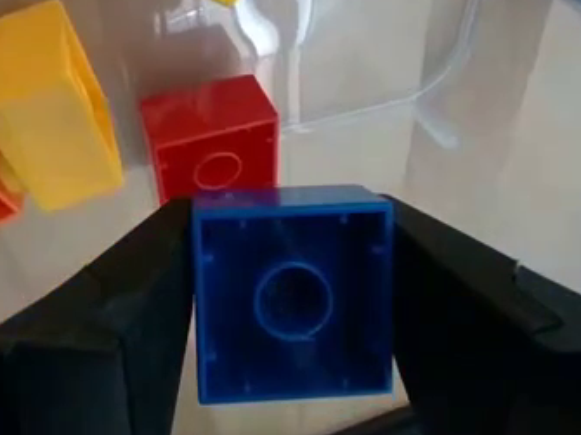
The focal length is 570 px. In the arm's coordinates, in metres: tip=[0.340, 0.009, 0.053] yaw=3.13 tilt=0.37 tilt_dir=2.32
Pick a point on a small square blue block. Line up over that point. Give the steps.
Small square blue block: at (293, 293)
Going straight down, the gripper lands at: (277, 233)
Offset right in the picture ≈ -0.003 m
Offset up in the picture ≈ 0.004 m
Picture right, in the arm's axes = (cos(yaw), sin(yaw)) = (cos(3.13), sin(3.13)) = (-1.000, 0.012)
Picture up, in the arm's axes = (-sin(yaw), cos(yaw)) = (-0.012, -1.000)
Move = offset right · picture right + offset up · picture up = -0.003 · (-1.000, 0.012) + 0.004 · (-0.012, -1.000) = (0.003, -0.004) m
New position = tip + move = (0.340, 0.009) + (0.003, -0.004) = (0.343, 0.005) m
Length of the move = √(0.003² + (-0.004)²) = 0.005 m
Lined up before the move (within 0.02 m)? 0.005 < 0.02, so yes
